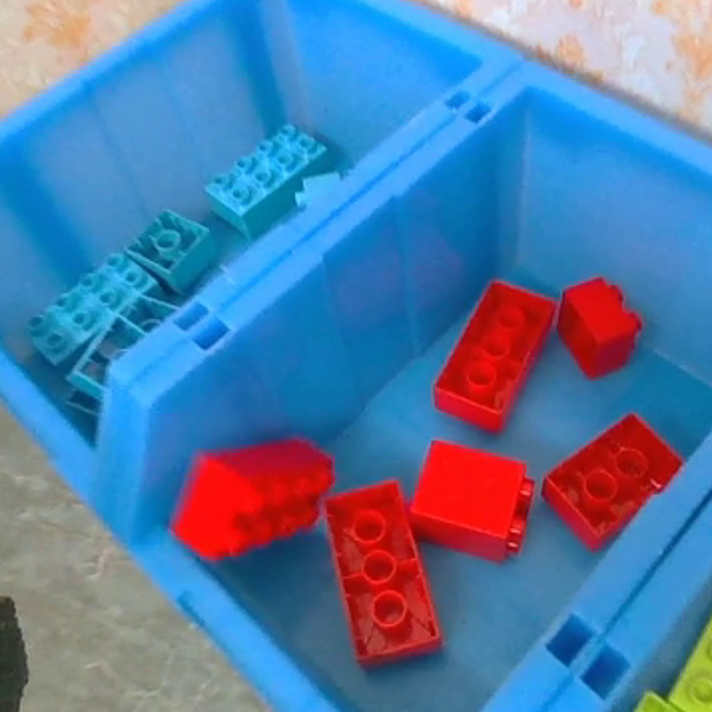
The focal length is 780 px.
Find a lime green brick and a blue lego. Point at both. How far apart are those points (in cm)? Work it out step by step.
Lime green brick: pixel (701, 693), depth ~ 26.4 cm
Blue lego: pixel (174, 248), depth ~ 39.5 cm
Gap across the image ~ 27.1 cm
Depth gap = 39.5 - 26.4 = 13.1 cm
Total distance = sqrt(gap across the image**2 + depth gap**2) = sqrt(27.1**2 + 13.1**2) = 30.1 cm
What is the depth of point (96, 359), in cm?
36.8
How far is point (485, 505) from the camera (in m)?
0.295
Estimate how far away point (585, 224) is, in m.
0.338
